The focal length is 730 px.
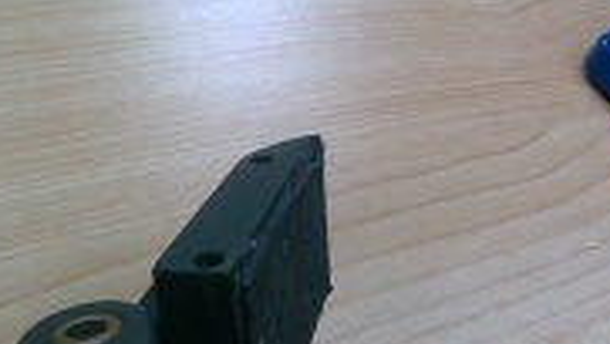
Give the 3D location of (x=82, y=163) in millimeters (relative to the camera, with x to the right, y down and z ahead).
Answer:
(-45, -2, 164)

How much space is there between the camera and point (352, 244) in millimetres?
151

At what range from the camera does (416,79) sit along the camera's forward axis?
0.619 ft

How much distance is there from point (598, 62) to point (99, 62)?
125 mm

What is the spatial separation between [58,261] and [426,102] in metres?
0.09

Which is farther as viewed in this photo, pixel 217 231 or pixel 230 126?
pixel 230 126

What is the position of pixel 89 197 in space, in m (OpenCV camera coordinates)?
(-0.042, 0.005, 0.158)

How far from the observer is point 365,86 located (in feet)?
0.61

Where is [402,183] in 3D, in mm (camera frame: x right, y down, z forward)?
(22, 3, 163)

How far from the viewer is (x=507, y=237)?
0.504 feet

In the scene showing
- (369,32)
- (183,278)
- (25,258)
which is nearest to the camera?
(183,278)

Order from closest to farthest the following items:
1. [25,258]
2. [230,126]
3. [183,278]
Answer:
[183,278], [25,258], [230,126]

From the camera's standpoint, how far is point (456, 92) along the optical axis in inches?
7.30

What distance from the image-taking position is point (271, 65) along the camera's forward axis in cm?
18.9

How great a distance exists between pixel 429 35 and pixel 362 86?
31 mm

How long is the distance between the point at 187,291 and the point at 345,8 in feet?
0.49

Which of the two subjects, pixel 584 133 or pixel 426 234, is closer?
pixel 426 234

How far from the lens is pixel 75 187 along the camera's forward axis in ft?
0.52

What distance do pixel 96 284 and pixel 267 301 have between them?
0.247 feet

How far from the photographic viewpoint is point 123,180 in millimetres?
161

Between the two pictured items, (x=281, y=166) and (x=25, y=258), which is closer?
(x=281, y=166)

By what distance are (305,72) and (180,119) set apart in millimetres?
33

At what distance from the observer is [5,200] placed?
0.512 feet
